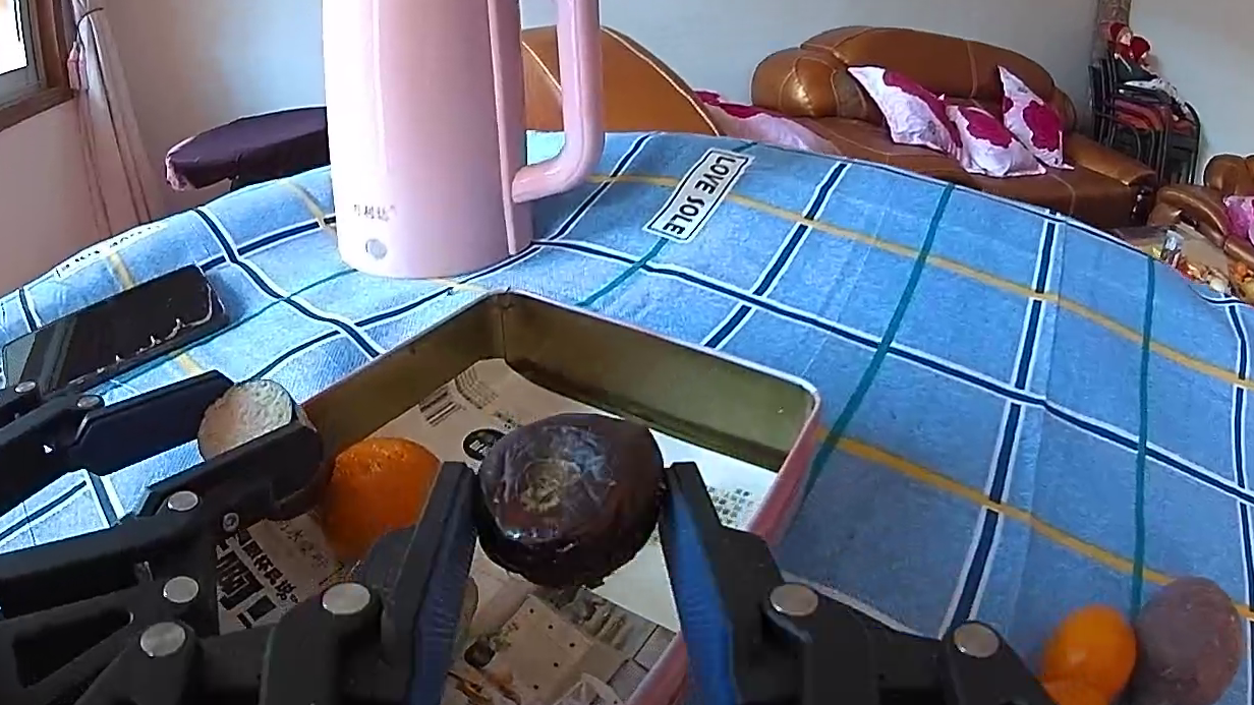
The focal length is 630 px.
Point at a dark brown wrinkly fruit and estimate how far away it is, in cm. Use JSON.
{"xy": [571, 497], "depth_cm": 10.4}
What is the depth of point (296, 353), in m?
0.297
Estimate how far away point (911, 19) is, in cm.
240.9
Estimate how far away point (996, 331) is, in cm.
27.7
